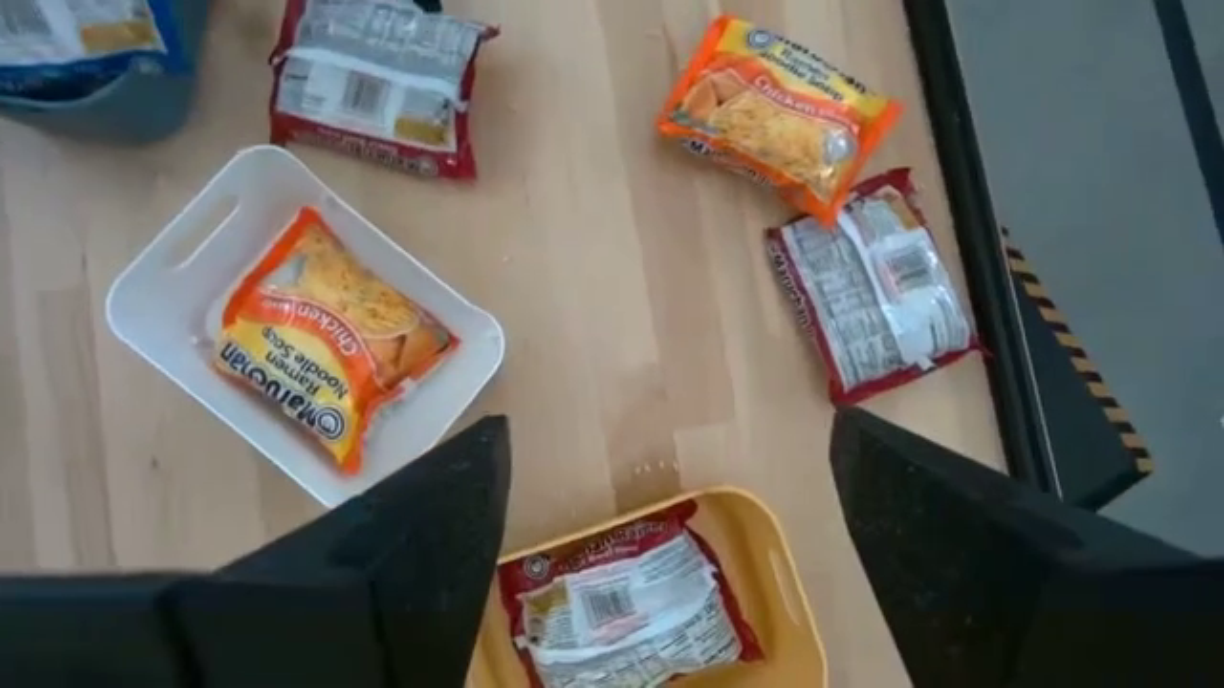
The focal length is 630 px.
In the frame, which way do you look from the yellow bin near (733,522) to find the orange packet near (767,111): down or up? -> up
Can you confirm whether the orange packet near (767,111) is narrower than 70 millimeters? (yes/no) -> no
Which direction, right or left, gets the blue packet near (73,41) over to the orange packet near (767,111)? -> right
Horizontal position check: is the blue packet near (73,41) right or left of the yellow bin near (733,522) in the image? -> left
In this photo, with respect to the blue packet near (73,41), does the red-and-silver packet near (371,58) appear left or right? -> right
Compared to the blue packet near (73,41), which way vertically is the yellow bin near (733,522) in the image, down or up? -> down
